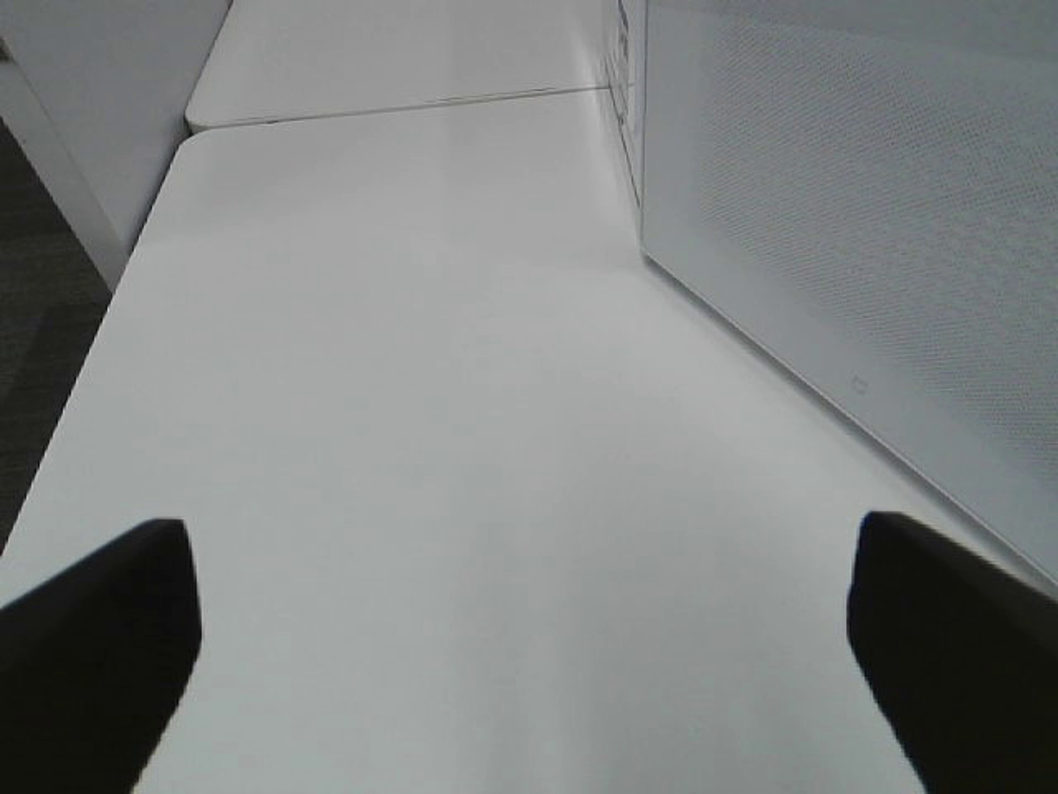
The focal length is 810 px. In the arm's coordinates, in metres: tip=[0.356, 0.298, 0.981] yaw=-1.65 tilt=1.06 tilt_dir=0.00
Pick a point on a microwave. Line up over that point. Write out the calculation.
Microwave: pixel (843, 164)
Where the gripper would land: below the image
Offset right in the image ≈ 0.125 m
Offset up in the image ≈ 0.238 m
Image right, in the arm's axes = (cos(yaw), sin(yaw)) = (cos(-1.65), sin(-1.65)) = (-0.079, -0.997)
Image up, in the arm's axes = (-sin(yaw), cos(yaw)) = (0.997, -0.079)
Move = offset right × image right + offset up × image up = 0.125 × (-0.079, -0.997) + 0.238 × (0.997, -0.079) = (0.227, -0.143) m
Target = tip + move = (0.356, 0.298) + (0.227, -0.143) = (0.583, 0.155) m
Length of the move = √(0.227² + (-0.143)²) = 0.268 m
Already lined up (within 0.02 m)? 0.268 ≥ 0.02, so no
